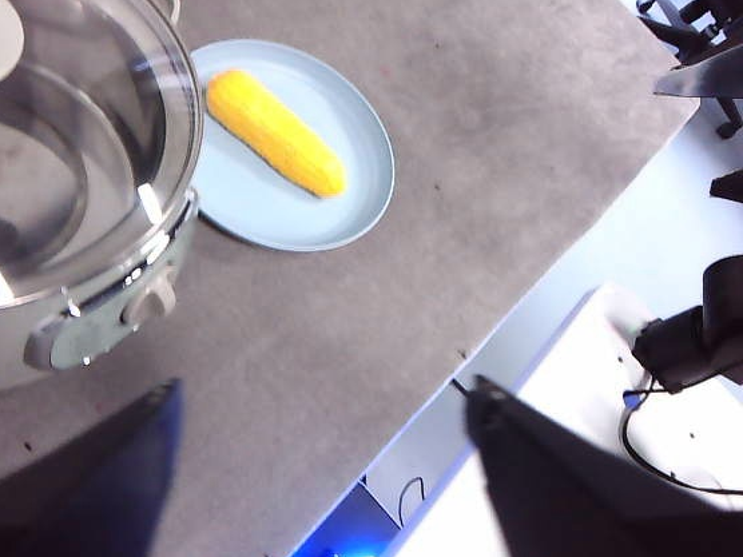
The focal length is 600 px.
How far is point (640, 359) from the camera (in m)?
0.58
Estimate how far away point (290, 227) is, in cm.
47.6
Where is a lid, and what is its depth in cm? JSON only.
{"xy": [40, 163], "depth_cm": 36.5}
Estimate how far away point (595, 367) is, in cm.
56.0
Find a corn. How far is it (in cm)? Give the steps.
Pixel: (242, 103)
Edge pixels: (213, 77), (339, 193)
Span in pixels = sqrt((339 - 213)^2 + (193 - 77)^2) = 171 px
Physical span: about 13.3 cm
Distance from the camera = focal length * physical span / span in pixels = 600 * 13.3 / 171 = 46.7 cm
